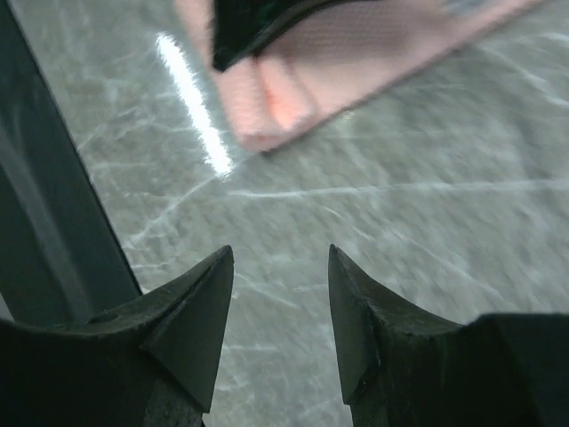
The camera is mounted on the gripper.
Operator: Check the distance from my fingertips to the pink towel at pixel (350, 49).
Robot: 185 millimetres
